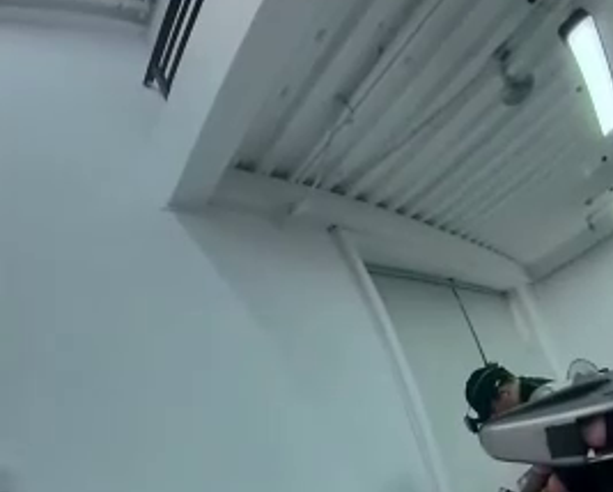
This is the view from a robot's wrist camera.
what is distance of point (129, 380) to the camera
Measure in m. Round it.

Depth: 1.01 m.

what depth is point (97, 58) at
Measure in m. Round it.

About 2.37 m from the camera.

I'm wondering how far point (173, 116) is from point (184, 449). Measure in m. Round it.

Around 1.53 m.

